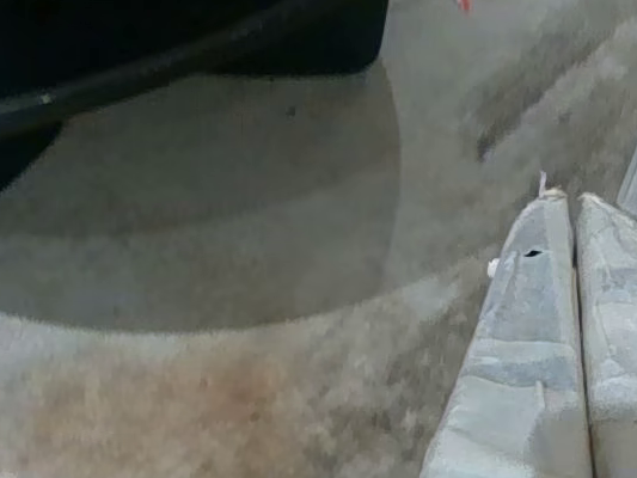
Which of these is closer to the viewer: the spot at (516, 93) or the spot at (335, 354)? Use a full sentence.
Comparing the spot at (516, 93) and the spot at (335, 354), the smaller distance from the camera belongs to the spot at (335, 354).

How much distance separates the camera from the spot at (385, 120) in centimetres? Use a full sentence.
The image puts the spot at (385, 120) at a depth of 93.3 cm.

Depth reading at the spot at (273, 8) in centimetres? Use a full sentence.
The distance between the lens and the spot at (273, 8) is 42.1 cm.

How far does the spot at (32, 311) lie from the point of view of this shot in centimetres? Tell me briefly.
The depth at the spot at (32, 311) is 84.6 cm.

How far does the camera sit from the spot at (159, 49) in centimetres? Use a full sentence.
In camera coordinates, the spot at (159, 49) has a depth of 41.0 cm.

Estimate how far from the lens the spot at (463, 165) is. I need it in centimetres. Use a full sentence.
The range from the camera to the spot at (463, 165) is 88.8 cm.

Give the 3D distance separating the spot at (463, 165) and the spot at (273, 8). I need it in centimetres. Use a full sentence.
The estimated distance from the spot at (273, 8) to the spot at (463, 165) is 50.5 cm.

